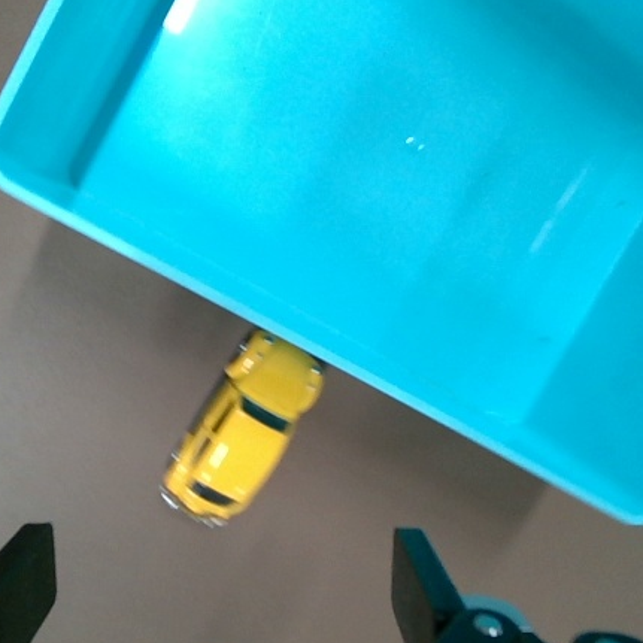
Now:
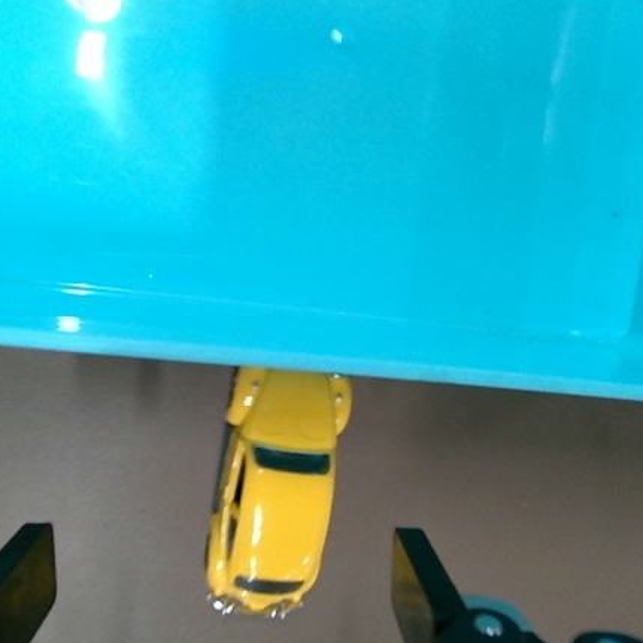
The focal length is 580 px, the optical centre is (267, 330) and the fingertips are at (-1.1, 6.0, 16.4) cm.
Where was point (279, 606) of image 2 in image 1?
[211, 516]
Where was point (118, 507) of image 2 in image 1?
[122, 401]
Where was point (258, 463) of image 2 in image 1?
[242, 408]
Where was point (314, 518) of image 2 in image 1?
[264, 460]
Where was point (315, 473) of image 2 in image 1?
[276, 430]
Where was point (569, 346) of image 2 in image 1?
[479, 415]
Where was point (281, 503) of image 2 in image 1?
[246, 442]
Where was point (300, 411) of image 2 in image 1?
[281, 385]
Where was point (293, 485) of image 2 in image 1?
[259, 432]
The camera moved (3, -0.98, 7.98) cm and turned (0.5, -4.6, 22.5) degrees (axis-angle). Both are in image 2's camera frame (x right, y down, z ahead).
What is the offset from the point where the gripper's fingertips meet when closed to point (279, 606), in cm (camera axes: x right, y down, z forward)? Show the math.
In image 1: (211, 516)
Lens distortion: small
Without the rotation = (211, 516) rotated by (-0.5, 4.6, -22.5) degrees = (333, 520)
Shift in y = 520 - 606 = -86 px
Pixels from centre = 520 - 330 = 190 px
Depth = (focal length * move down - pixels from centre * move ahead) / shift = (580 * (-0.98) - 190 * 7.98) / (-86) = (-568.4 - 1516.2) / (-86) = -2084.6 / (-86) = 24.2 cm
Right of the camera = (x - centre x) * depth / focal length = (279 - 267) * 24.2 / 580 = 0.5 cm
Down from the camera = (y - centre y) * depth / focal length = (606 - 330) * 24.2 / 580 = 11.5 cm
Offset = (right, down, depth) - fingertips = (0.5, 11.5, 24.2) - (-1.1, 6.0, 16.4) = (1.6, 5.5, 7.8) cm
Between the fingers? no
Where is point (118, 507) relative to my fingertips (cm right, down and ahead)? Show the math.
In image 1: (122, 401)
Lens distortion: small
Without the rotation = (122, 401) rotated by (-0.5, 4.6, -22.5) degrees = (208, 445)
Shift in x = 208 - 118 = 90 px
Pixels from centre = 208 - 267 = -59 px
Depth = (focal length * move right - pixels from centre * move ahead) / shift = (580 * 3 - (-59) * 7.98) / 90 = (1740 - (-470.82)) / 90 = 2210.82 / 90 = 24.6 cm
Right of the camera = (x - centre x) * depth / focal length = (118 - 267) * 24.6 / 580 = -6.3 cm
Down from the camera = (y - centre y) * depth / focal length = (507 - 330) * 24.6 / 580 = 7.5 cm
Offset = (right, down, depth) - fingertips = (-6.3, 7.5, 24.6) - (-1.1, 6.0, 16.4) = (-5.2, 1.5, 8.2) cm
Between the fingers? no
